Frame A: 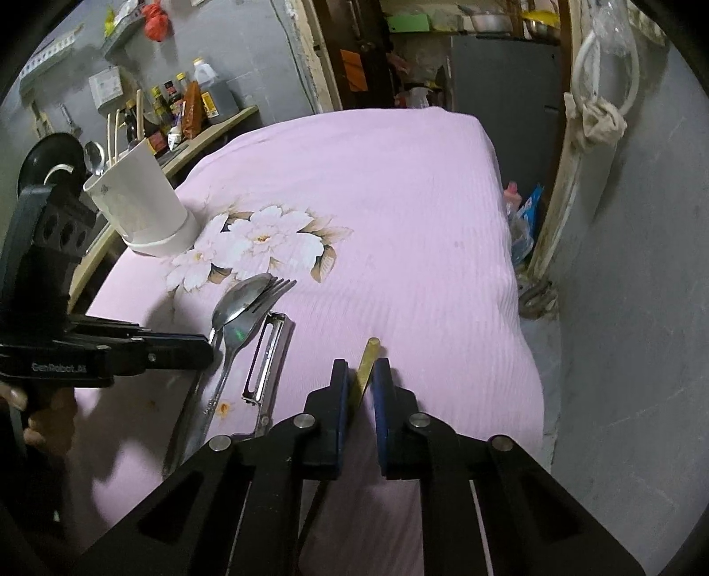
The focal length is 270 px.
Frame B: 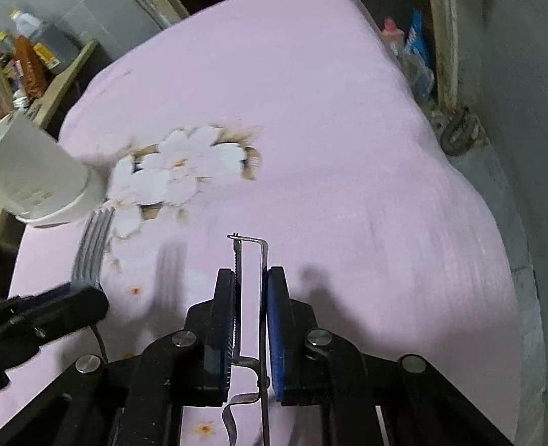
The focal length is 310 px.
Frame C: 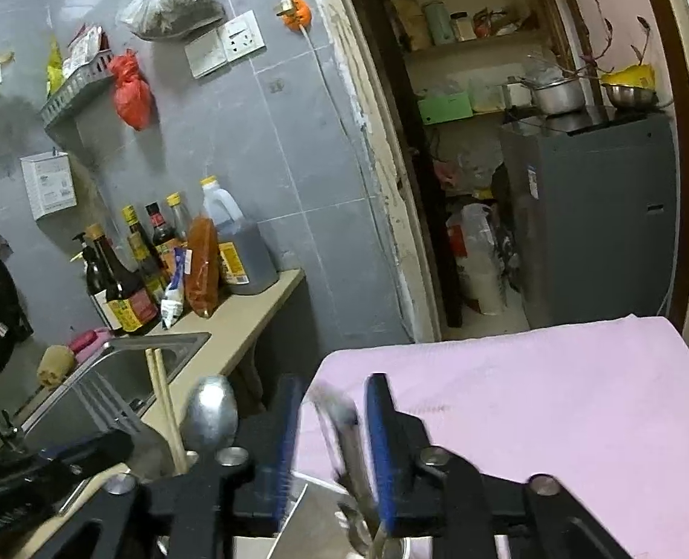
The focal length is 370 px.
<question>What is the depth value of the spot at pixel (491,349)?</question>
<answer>Approximately 39.1 centimeters.</answer>
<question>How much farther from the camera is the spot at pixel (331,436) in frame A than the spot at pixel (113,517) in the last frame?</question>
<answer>2.3 centimeters.</answer>
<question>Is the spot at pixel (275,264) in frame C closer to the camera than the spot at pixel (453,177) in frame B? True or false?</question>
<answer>False.</answer>
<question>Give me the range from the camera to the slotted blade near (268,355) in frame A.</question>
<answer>Approximately 14.5 centimeters.</answer>
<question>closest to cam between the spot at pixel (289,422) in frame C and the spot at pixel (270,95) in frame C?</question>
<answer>The spot at pixel (289,422) in frame C.</answer>
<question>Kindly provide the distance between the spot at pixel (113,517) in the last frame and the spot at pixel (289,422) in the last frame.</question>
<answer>Approximately 5.3 centimeters.</answer>
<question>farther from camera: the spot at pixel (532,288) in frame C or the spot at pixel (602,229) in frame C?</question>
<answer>The spot at pixel (532,288) in frame C.</answer>
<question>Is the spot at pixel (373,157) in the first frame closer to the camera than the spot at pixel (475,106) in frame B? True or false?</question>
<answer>True.</answer>
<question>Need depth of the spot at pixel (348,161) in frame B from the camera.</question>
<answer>Approximately 19.3 centimeters.</answer>
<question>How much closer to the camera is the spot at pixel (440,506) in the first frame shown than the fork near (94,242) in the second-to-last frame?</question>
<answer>10.7 centimeters.</answer>
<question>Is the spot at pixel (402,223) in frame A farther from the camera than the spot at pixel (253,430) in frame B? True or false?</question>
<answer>True.</answer>
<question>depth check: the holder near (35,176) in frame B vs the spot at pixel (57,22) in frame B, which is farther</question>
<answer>The spot at pixel (57,22) in frame B.</answer>
